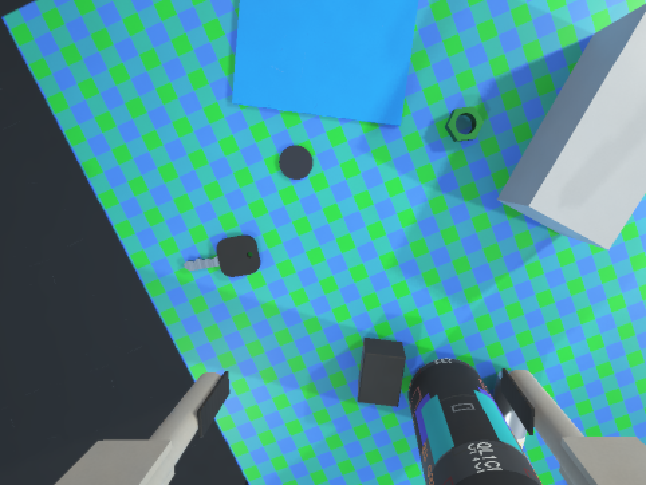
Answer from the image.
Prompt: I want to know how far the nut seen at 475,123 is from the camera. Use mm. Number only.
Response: 241

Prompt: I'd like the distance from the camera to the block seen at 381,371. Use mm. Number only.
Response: 255

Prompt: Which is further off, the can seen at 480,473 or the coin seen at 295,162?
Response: coin

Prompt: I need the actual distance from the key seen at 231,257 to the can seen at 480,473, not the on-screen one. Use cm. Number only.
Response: 18.8

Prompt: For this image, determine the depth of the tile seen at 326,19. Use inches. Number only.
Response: 9.6

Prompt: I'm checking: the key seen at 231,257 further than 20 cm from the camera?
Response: yes

